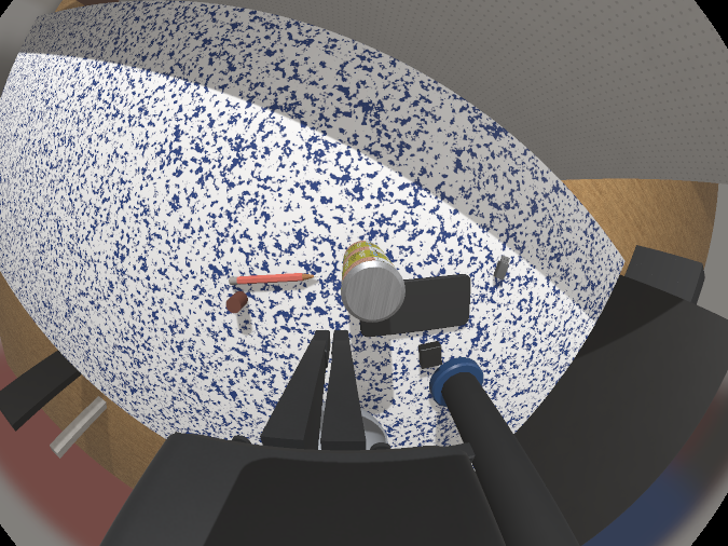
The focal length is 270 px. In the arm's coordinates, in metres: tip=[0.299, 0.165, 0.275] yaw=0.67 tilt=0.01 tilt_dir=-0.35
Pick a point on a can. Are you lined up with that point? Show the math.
Can: at (370, 283)
Spot straight below the gripper: (340, 263)
Error right in the image ≈ 0.028 m
Error up in the image ≈ 0.012 m (as if seen from straight overhead; perspective puts the point's pixel below the landing spot)
Image right, in the arm's axes = (cos(yaw), sin(yaw)) = (cos(0.67), sin(0.67)) = (0.784, 0.621)
Image up, in the arm's axes = (-sin(yaw), cos(yaw)) = (-0.621, 0.784)
Move = error right · image right + error up · image up = 0.028 · (0.784, 0.621) + 0.012 · (-0.621, 0.784) = (0.015, 0.027) m
Goal = tip + move = (0.299, 0.165) + (0.015, 0.027) = (0.314, 0.192) m
Distance to move = √(0.015² + 0.027²) = 0.031 m
Lined up (within 0.02 m)? 0.031 ≥ 0.02, so no
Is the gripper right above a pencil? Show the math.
Pencil: at (270, 278)
Spot straight below the gripper: (340, 263)
Error right in the image ≈ -0.090 m
Error up in the image ≈ -0.018 m
Image right, in the arm's axes = (cos(yaw), sin(yaw)) = (cos(0.67), sin(0.67)) = (0.784, 0.621)
Image up, in the arm's axes = (-sin(yaw), cos(yaw)) = (-0.621, 0.784)
Move = error right · image right + error up · image up = -0.090 · (0.784, 0.621) + (-0.018) · (-0.621, 0.784) = (-0.059, -0.070) m
Goal = tip + move = (0.299, 0.165) + (-0.059, -0.070) = (0.240, 0.095) m
Distance to move = √((-0.059)² + (-0.070)²) = 0.092 m
Lined up (within 0.02 m)? 0.092 ≥ 0.02, so no
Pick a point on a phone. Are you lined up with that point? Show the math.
Phone: at (427, 306)
Spot straight below the gripper: (340, 263)
Error right in the image ≈ 0.116 m
Error up in the image ≈ -0.059 m
Image right, in the arm's axes = (cos(yaw), sin(yaw)) = (cos(0.67), sin(0.67)) = (0.784, 0.621)
Image up, in the arm's axes = (-sin(yaw), cos(yaw)) = (-0.621, 0.784)
Move = error right · image right + error up · image up = 0.116 · (0.784, 0.621) + (-0.059) · (-0.621, 0.784) = (0.128, 0.026) m
Goal = tip + move = (0.299, 0.165) + (0.128, 0.026) = (0.427, 0.191) m
Distance to move = √(0.128² + 0.026²) = 0.131 m
Lined up (within 0.02 m)? 0.131 ≥ 0.02, so no
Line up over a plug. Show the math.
Plug: at (502, 268)
Spot straight below the gripper: (340, 263)
Error right in the image ≈ 0.226 m
Error up in the image ≈ -0.006 m
Image right, in the arm's axes = (cos(yaw), sin(yaw)) = (cos(0.67), sin(0.67)) = (0.784, 0.621)
Image up, in the arm's axes = (-sin(yaw), cos(yaw)) = (-0.621, 0.784)
Move = error right · image right + error up · image up = 0.226 · (0.784, 0.621) + (-0.006) · (-0.621, 0.784) = (0.181, 0.136) m
Goal = tip + move = (0.299, 0.165) + (0.181, 0.136) = (0.480, 0.301) m
Distance to move = √(0.181² + 0.136²) = 0.226 m
Lined up already (within 0.02 m)? 0.226 ≥ 0.02, so no
